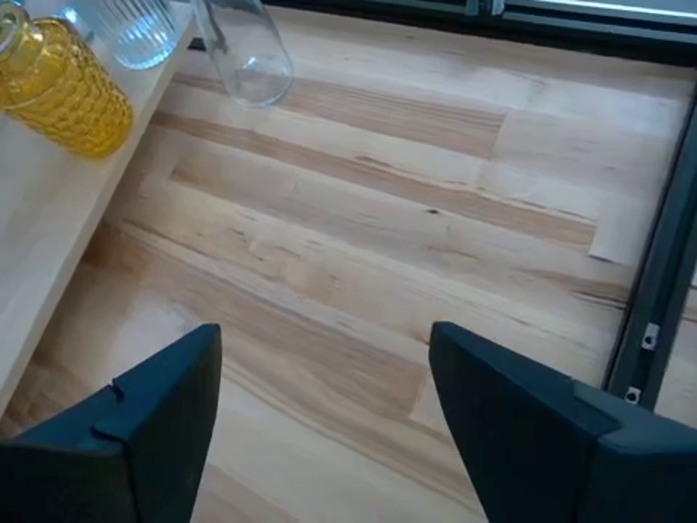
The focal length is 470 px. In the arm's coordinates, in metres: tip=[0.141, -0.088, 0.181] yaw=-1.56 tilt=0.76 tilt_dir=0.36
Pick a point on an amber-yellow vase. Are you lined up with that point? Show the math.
Amber-yellow vase: at (48, 84)
Spot straight below the gripper: (405, 397)
Offset right in the image ≈ -0.190 m
Offset up in the image ≈ 0.181 m
Image right, in the arm's axes = (cos(yaw), sin(yaw)) = (cos(-1.56), sin(-1.56)) = (0.011, -1.000)
Image up, in the arm's axes = (-sin(yaw), cos(yaw)) = (1.000, 0.011)
Move = offset right × image right + offset up × image up = -0.190 × (0.011, -1.000) + 0.181 × (1.000, 0.011) = (0.179, 0.192) m
New position = tip + move = (0.141, -0.088) + (0.179, 0.192) = (0.320, 0.104) m
Length of the move = √(0.179² + 0.192²) = 0.262 m
Lined up (within 0.02 m)? 0.262 ≥ 0.02, so no
